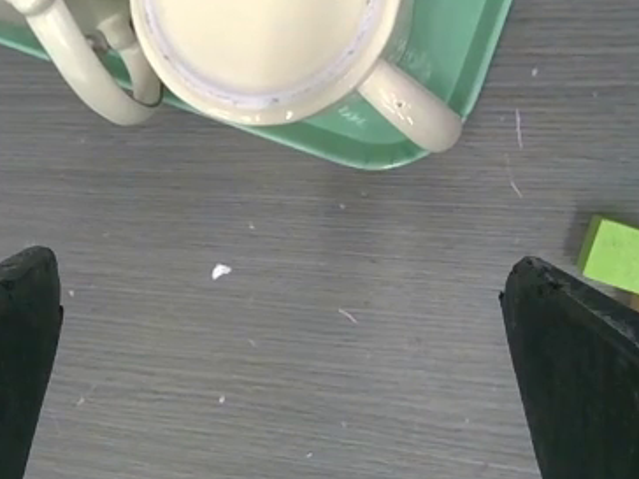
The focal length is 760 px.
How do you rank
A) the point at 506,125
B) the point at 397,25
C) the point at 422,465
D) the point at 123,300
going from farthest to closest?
the point at 123,300 → the point at 422,465 → the point at 506,125 → the point at 397,25

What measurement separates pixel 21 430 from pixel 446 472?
26.0 cm

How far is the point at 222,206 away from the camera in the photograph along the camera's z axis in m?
0.365

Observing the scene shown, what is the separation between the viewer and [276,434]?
37.2 cm

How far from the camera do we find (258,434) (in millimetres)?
375

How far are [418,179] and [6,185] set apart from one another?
0.214 m

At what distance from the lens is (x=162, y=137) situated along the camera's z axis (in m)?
0.368

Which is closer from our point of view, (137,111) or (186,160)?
(137,111)

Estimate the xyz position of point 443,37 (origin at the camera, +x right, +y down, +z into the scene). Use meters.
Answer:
(0.054, -0.089, 0.329)

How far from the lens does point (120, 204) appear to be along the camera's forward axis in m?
0.377

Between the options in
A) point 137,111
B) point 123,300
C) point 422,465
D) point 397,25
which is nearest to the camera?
point 397,25

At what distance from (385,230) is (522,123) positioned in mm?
76

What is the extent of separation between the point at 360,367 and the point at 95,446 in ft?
0.484

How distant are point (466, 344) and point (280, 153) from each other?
12.1 cm

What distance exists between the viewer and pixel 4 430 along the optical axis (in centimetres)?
12.2

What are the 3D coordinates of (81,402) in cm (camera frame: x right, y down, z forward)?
(-12.3, 8.4, 39.5)

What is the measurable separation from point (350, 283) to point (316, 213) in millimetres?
36

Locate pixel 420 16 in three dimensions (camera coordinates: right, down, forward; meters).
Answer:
(0.044, -0.099, 0.330)

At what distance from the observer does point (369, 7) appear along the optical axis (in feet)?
0.824

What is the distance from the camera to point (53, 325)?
0.148m

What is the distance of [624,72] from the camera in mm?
317

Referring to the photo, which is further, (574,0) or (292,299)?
(292,299)

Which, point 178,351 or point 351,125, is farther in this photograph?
point 178,351
